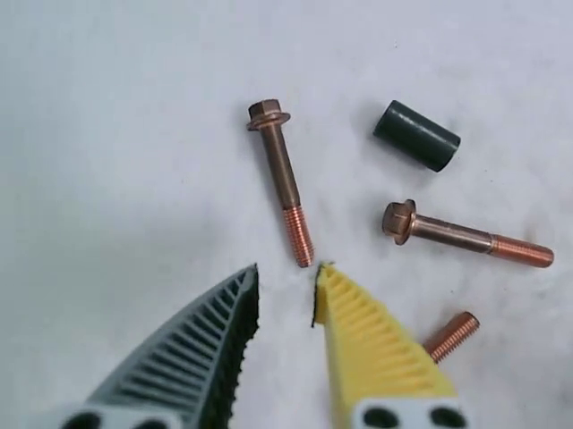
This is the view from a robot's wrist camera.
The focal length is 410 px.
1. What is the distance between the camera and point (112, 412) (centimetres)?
7.4
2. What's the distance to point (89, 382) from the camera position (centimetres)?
18.0
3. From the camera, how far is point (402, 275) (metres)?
0.174
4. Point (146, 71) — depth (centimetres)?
17.6
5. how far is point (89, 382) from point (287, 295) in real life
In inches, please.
3.8
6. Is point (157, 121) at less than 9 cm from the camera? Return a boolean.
false
